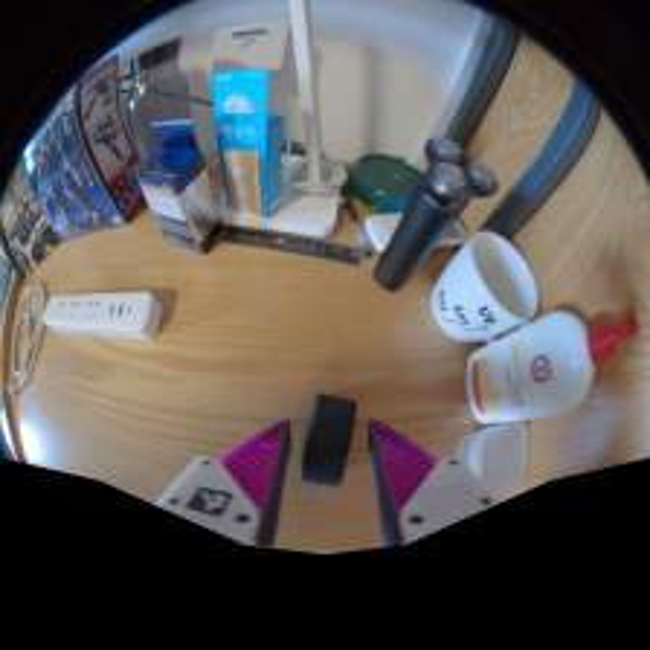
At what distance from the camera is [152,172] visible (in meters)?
0.14

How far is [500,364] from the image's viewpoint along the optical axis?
0.18 m

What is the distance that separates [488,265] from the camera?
209 mm

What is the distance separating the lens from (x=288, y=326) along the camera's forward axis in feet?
0.77

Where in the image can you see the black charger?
[332,436]

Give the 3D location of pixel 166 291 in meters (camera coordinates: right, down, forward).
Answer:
(-0.168, -0.034, 0.229)

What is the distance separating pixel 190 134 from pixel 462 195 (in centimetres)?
21.1

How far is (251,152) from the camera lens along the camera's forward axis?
0.17 meters

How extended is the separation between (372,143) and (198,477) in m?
0.46

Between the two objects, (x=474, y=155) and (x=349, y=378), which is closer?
(x=349, y=378)

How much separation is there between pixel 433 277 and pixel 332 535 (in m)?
0.30

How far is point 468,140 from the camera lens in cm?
25.6

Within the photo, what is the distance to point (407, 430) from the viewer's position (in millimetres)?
212

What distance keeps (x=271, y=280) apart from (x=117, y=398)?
0.684 ft

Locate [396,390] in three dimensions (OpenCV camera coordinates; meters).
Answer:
(0.066, 0.061, 0.225)

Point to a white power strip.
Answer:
[97, 311]

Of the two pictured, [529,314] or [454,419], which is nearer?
[529,314]

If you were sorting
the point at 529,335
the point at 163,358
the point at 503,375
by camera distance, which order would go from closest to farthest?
the point at 529,335 → the point at 503,375 → the point at 163,358

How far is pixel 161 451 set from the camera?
172 mm
